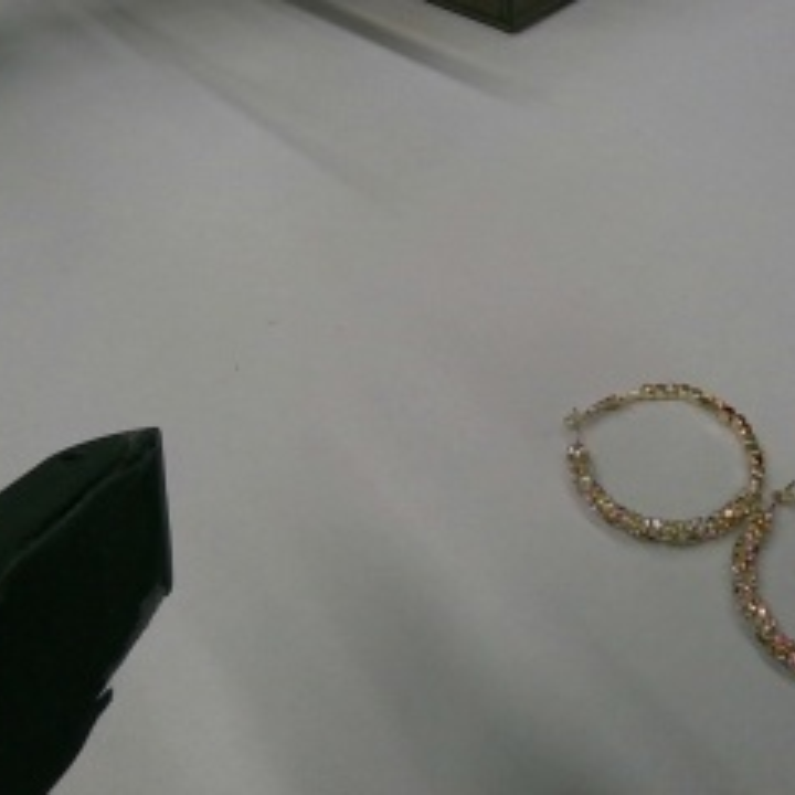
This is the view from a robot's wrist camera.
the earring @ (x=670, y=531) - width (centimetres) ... 4.3
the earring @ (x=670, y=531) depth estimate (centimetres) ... 15.4
